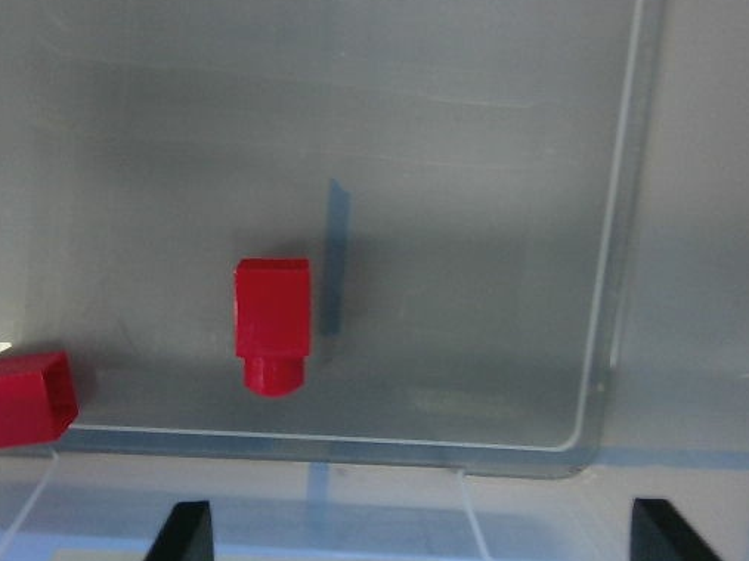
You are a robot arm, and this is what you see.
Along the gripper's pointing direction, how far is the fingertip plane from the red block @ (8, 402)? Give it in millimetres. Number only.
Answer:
120
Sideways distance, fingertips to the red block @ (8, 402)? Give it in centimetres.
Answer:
left 16.2
